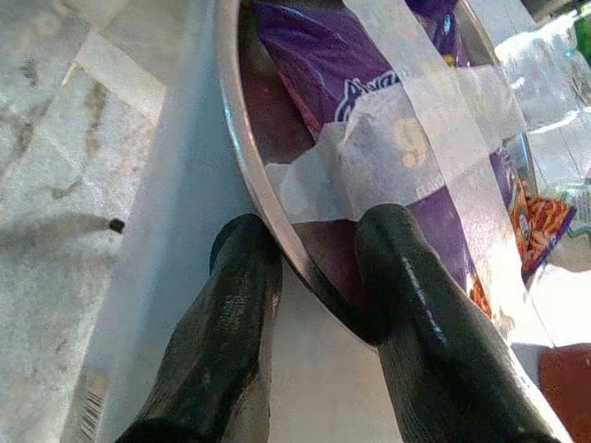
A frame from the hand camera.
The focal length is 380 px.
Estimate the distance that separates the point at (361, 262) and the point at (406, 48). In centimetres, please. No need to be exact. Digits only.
9

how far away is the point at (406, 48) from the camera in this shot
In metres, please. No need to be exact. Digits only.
0.14

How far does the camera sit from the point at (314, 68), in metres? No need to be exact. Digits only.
0.11

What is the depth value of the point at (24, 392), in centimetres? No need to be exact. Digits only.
60

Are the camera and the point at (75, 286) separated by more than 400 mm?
yes

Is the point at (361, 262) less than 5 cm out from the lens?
no

